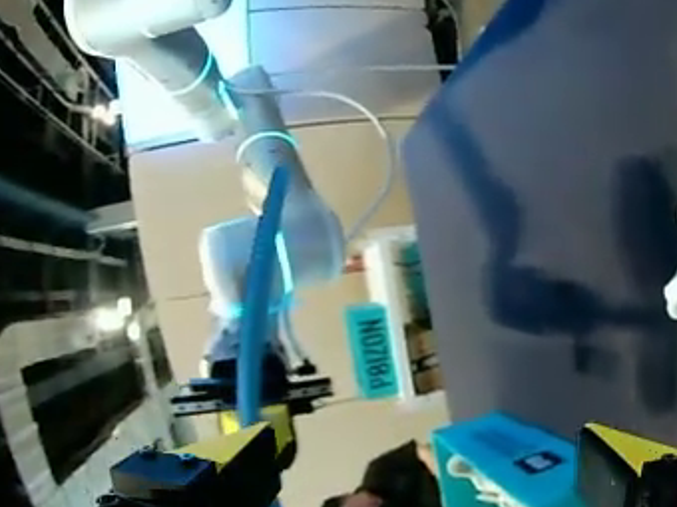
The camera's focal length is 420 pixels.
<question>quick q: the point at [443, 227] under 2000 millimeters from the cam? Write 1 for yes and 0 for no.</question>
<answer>1</answer>
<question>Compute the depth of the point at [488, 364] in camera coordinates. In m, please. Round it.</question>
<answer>0.73 meters</answer>
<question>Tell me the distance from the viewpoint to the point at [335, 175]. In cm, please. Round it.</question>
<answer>225 centimeters</answer>
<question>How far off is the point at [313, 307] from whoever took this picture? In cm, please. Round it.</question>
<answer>234 centimeters</answer>
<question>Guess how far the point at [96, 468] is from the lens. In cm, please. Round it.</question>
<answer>372 centimeters</answer>
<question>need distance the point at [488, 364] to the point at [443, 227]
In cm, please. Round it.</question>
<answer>31 centimeters</answer>
